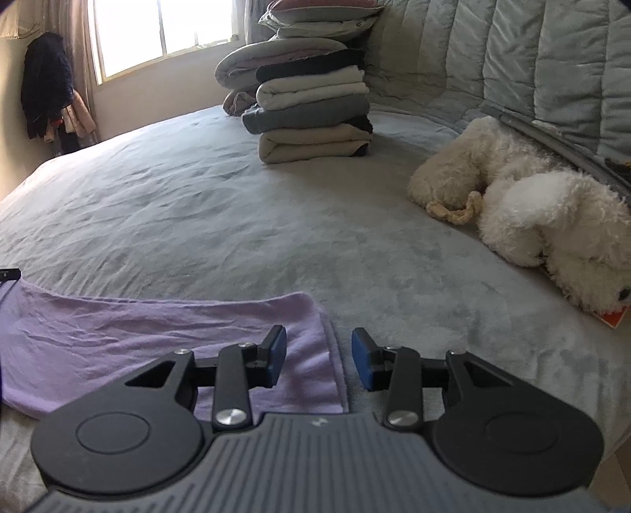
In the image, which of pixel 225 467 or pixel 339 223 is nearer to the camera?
pixel 225 467

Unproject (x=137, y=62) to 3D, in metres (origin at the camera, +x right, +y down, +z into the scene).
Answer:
(-1.694, -1.888, 1.885)

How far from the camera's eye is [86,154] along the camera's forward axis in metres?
1.10

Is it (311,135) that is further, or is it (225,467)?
(311,135)

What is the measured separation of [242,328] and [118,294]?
0.488ft

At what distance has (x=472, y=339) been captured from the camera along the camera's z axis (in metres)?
0.17

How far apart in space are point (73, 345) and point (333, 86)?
48.8cm

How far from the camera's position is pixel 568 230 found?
0.16m

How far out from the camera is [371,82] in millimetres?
902

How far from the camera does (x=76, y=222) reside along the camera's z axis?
406 mm

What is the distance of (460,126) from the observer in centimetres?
48.5

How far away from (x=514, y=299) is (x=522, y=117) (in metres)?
0.40

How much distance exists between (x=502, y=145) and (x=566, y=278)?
0.553 ft

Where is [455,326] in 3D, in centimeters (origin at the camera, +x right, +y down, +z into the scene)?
(9.3, 4.3, 17.9)

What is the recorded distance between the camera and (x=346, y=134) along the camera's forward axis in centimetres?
44.2

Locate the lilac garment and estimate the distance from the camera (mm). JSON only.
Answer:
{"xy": [130, 339], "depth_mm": 188}

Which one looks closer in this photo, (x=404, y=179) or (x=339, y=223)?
(x=339, y=223)

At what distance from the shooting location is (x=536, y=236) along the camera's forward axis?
0.656 feet
